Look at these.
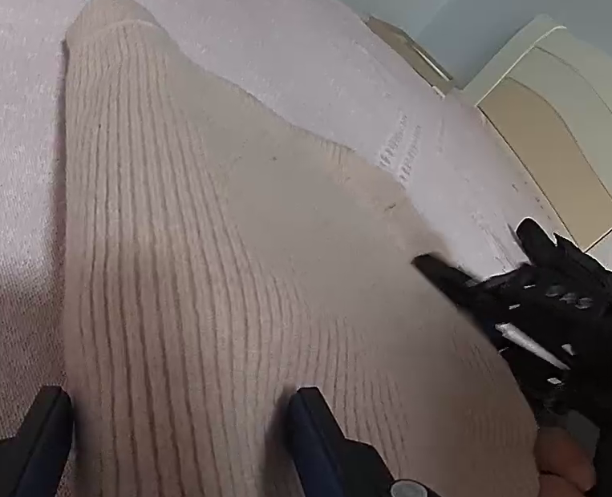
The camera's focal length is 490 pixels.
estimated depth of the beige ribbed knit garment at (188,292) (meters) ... 0.13
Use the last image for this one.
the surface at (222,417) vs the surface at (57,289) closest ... surface at (222,417)
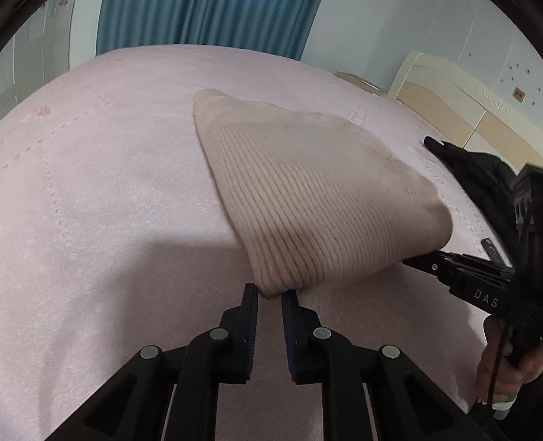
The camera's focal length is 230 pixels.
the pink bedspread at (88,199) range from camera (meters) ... 0.16
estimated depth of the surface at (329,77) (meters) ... 1.04
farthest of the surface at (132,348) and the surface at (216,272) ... surface at (216,272)
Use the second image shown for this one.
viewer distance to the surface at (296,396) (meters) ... 0.10
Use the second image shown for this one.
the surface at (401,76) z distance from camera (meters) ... 1.42
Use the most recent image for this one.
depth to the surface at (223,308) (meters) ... 0.13
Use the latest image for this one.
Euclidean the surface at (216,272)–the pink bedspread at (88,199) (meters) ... 0.14
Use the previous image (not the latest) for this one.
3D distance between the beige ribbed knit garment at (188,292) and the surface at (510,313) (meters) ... 0.16
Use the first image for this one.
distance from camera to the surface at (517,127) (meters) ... 1.74
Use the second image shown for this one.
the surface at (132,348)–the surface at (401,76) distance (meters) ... 2.23
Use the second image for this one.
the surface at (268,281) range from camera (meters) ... 0.12
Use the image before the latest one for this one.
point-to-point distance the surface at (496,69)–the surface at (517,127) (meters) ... 0.31
